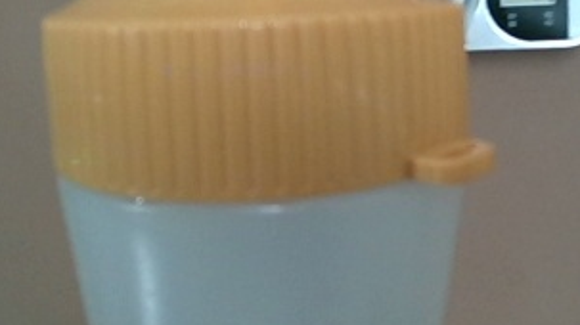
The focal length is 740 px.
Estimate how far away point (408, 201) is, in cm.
7.9
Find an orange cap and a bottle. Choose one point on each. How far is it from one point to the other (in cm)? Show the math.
Orange cap: at (268, 83), depth ≈ 7.0 cm
Bottle: at (268, 153), depth ≈ 7.1 cm
Difference in the image plane ≈ 0.7 cm
Depth difference = 7.1 - 7.0 = 0.1 cm
Total distance = sqrt(difference in the image plane^2 + depth difference^2) = sqrt(0.7^2 + 0.1^2) = 0.7 cm
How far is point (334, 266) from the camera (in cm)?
7.8
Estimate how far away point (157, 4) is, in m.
0.074
